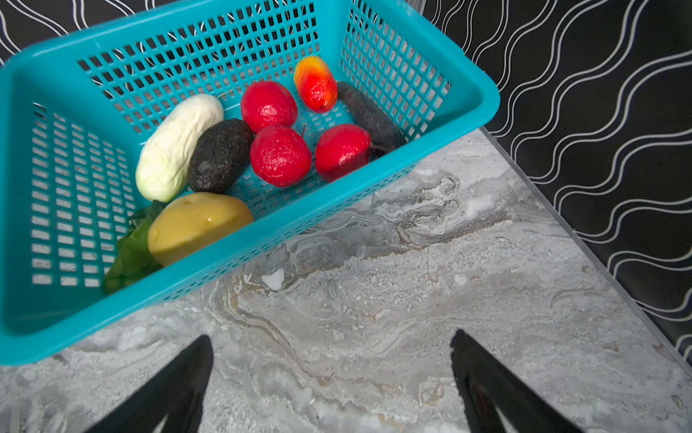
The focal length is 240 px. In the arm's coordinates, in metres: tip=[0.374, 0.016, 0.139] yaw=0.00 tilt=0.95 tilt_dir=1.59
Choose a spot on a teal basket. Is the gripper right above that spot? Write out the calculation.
Teal basket: pixel (431, 56)
Where the gripper would land: (336, 347)
Gap right in the picture: about 0.089 m
Gap up in the picture: about 0.215 m
Picture right, in the arm's axes = (cos(yaw), sin(yaw)) = (cos(0.00), sin(0.00)) = (1.000, 0.000)
Picture up, in the arm's axes = (-sin(yaw), cos(yaw)) = (0.000, 1.000)
Move = gap right * picture right + gap up * picture up = 0.089 * (1.000, 0.000) + 0.215 * (0.000, 1.000) = (0.089, 0.215) m
New position = tip + move = (0.374, 0.016) + (0.089, 0.215) = (0.463, 0.231) m
Length of the move = sqrt(0.089^2 + 0.215^2) = 0.233 m
Lined up (within 0.02 m)? 0.233 >= 0.02, so no
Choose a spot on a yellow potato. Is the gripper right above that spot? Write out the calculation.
Yellow potato: pixel (198, 224)
Where the gripper would land: (336, 347)
Gap right in the picture: about -0.111 m
Gap up in the picture: about 0.083 m
Picture right, in the arm's axes = (cos(yaw), sin(yaw)) = (cos(0.00), sin(0.00)) = (1.000, 0.000)
Picture up, in the arm's axes = (-sin(yaw), cos(yaw)) = (0.000, 1.000)
Move = gap right * picture right + gap up * picture up = -0.111 * (1.000, 0.000) + 0.083 * (0.000, 1.000) = (-0.111, 0.083) m
New position = tip + move = (0.374, 0.016) + (-0.111, 0.083) = (0.263, 0.099) m
Length of the move = sqrt((-0.111)^2 + 0.083^2) = 0.139 m
Lined up (within 0.02 m)? 0.139 >= 0.02, so no
